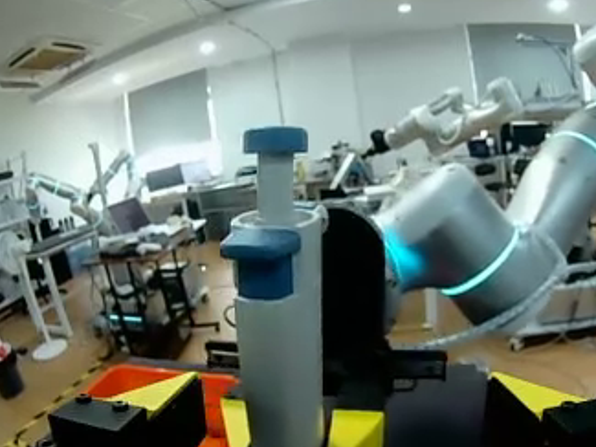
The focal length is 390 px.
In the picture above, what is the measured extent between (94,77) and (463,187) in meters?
5.27

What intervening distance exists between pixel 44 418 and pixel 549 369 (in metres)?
2.65

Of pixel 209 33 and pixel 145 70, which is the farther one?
pixel 145 70

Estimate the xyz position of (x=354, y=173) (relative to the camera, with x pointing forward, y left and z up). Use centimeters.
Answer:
(242.1, -35.5, 31.8)

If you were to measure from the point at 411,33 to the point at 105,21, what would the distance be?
12.153 ft

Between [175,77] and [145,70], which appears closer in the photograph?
[145,70]

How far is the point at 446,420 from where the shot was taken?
43.6cm

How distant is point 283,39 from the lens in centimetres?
462.6

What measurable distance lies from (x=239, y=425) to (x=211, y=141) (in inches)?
232.53

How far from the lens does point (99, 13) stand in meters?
2.75

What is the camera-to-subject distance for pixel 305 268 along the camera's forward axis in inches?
4.16

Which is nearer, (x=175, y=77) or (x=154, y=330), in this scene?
(x=154, y=330)

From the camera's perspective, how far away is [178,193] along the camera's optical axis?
5.46m

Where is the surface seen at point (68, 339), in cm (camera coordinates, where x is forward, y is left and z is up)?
(267.1, 188.9, -91.2)

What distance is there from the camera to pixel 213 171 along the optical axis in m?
5.83

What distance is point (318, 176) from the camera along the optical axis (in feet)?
13.90

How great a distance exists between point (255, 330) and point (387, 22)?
5001 mm

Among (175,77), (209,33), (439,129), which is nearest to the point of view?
(439,129)

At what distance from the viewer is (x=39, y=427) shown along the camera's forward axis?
1556 mm

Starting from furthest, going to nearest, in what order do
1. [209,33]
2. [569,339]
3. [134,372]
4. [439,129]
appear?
[209,33] > [569,339] > [439,129] > [134,372]

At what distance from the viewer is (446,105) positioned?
2273 mm

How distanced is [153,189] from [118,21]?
3.17 m

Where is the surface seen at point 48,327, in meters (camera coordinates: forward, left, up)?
(2.800, 2.197, -0.863)
